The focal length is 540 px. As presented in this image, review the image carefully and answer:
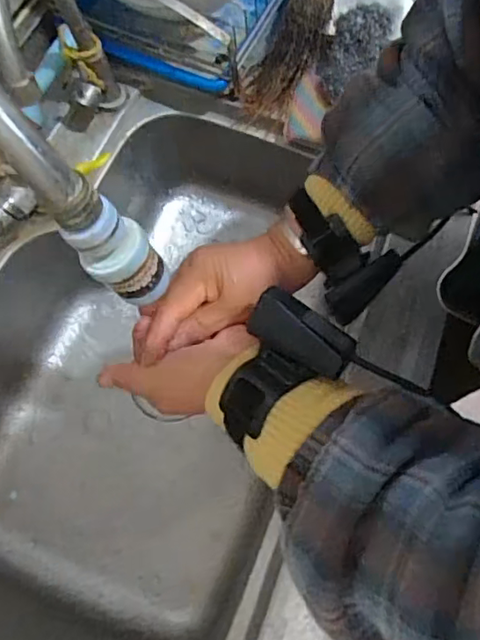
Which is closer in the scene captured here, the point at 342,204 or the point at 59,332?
the point at 342,204

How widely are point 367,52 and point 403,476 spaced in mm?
482

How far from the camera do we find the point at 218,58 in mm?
606

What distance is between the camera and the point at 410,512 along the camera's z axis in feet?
0.952

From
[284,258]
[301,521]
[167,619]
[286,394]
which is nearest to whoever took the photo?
[301,521]

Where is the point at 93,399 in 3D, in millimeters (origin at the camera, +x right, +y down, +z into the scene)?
(-188, 91, 772)

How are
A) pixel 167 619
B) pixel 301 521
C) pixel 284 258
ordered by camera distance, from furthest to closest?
pixel 167 619 → pixel 284 258 → pixel 301 521

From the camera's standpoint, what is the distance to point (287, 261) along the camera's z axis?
41.6 centimetres

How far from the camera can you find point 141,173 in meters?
0.725

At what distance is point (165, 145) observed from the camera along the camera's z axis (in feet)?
2.247

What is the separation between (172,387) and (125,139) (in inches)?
14.32

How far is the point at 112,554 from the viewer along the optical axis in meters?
0.729

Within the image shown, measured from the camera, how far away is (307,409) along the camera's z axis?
0.357 m

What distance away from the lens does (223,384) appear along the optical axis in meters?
0.384

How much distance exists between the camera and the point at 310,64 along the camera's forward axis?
590 mm

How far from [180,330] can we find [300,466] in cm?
13.5

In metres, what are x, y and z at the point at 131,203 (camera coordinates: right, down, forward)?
(-0.144, -0.163, 0.727)

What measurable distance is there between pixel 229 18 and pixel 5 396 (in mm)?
560

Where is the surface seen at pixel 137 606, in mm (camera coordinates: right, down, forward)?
(-108, 299, 703)

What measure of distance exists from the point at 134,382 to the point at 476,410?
78.3cm

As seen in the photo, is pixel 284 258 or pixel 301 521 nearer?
pixel 301 521

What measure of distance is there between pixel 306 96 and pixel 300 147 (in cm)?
6.1

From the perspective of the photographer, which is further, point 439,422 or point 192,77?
point 192,77
